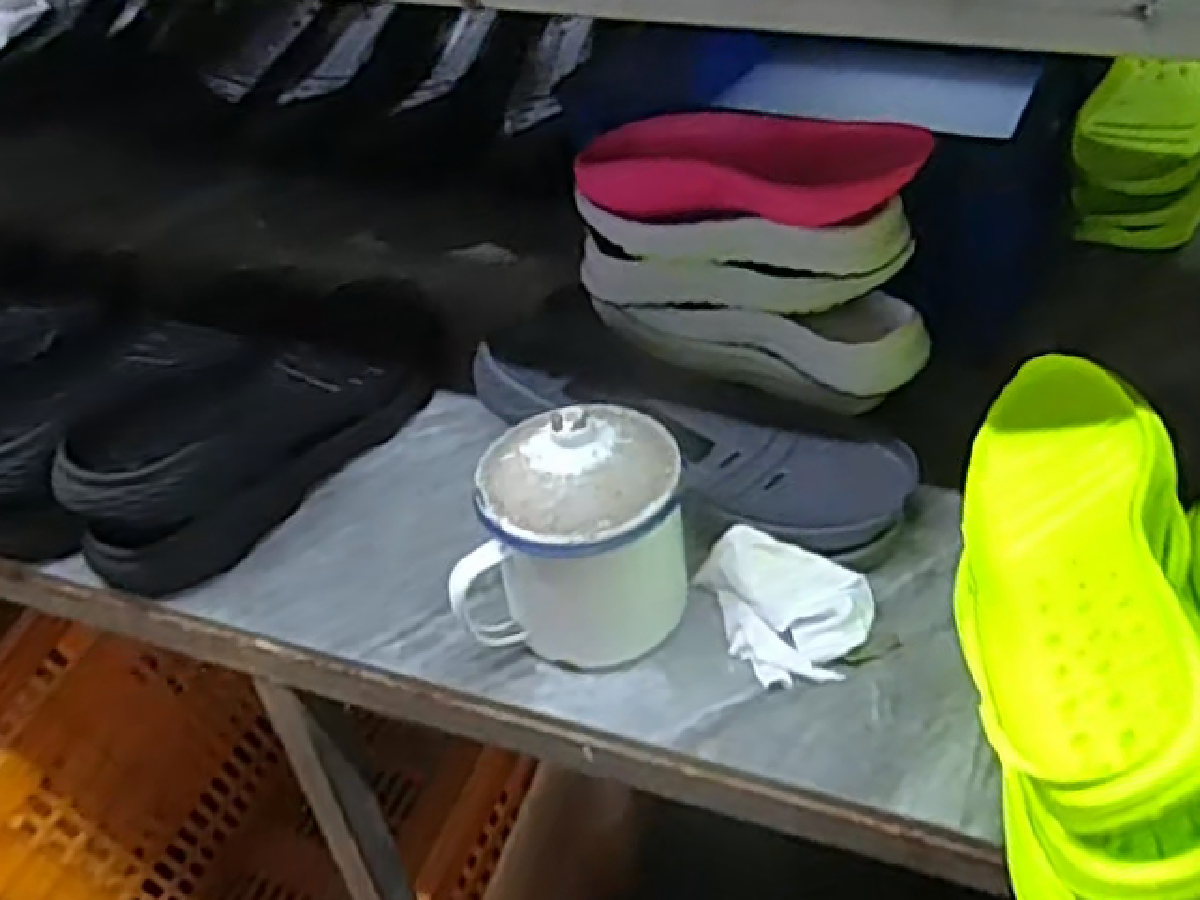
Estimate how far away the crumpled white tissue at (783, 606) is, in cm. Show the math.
Edges: (695, 573), (863, 645)
Actual span ≈ 9.8 cm
Span in pixels = √((863 − 695)² + (645 − 573)²) = 183 px
Focal length ≈ 1130 px
Depth = focal length × actual span ÷ span in pixels = 1130 × 9.8 ÷ 183 = 60.5 cm
